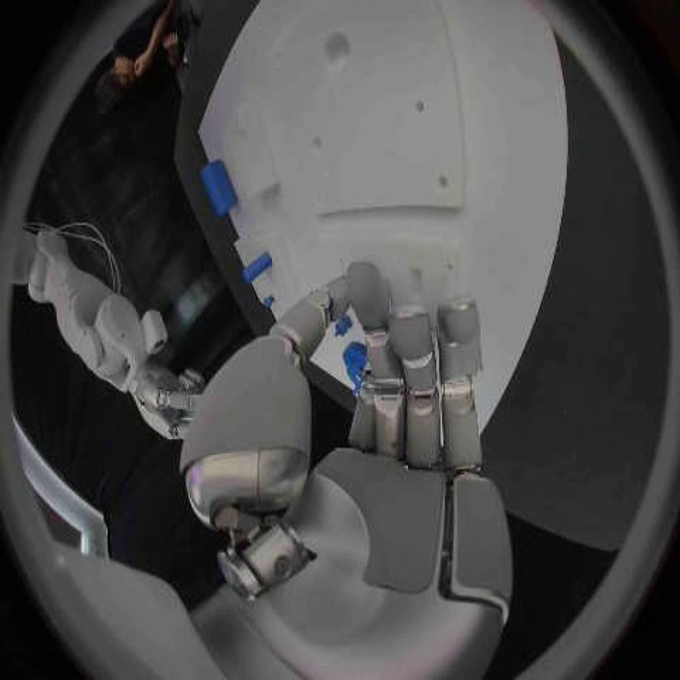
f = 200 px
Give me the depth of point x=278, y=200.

16.9 centimetres.

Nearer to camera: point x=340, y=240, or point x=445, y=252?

Point x=445, y=252.

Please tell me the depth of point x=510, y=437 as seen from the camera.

13.8 centimetres.

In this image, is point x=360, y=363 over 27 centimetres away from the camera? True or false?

False.

